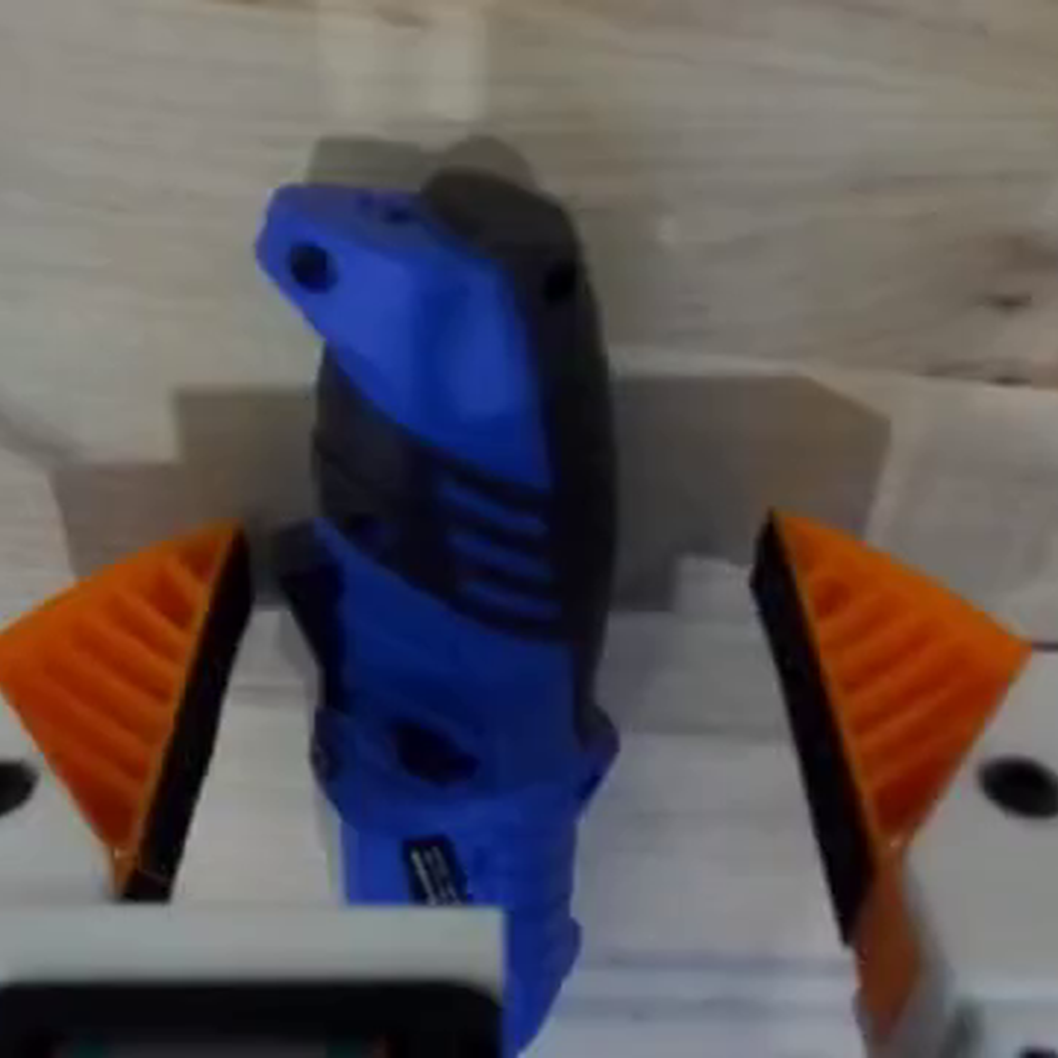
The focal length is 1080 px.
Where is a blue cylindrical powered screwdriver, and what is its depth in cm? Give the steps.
Position in the image: (445, 568)
Edge pixels: (301, 624), (606, 602)
Size in the image = √((606 - 301)² + (624 - 602)²) = 306 px
True size ≈ 5.0 cm
Depth = focal length · true size / size in the image = 1080 · 5.0 / 306 = 17.6 cm
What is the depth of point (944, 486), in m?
0.202
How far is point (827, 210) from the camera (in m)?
0.172
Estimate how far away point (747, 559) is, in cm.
21.0
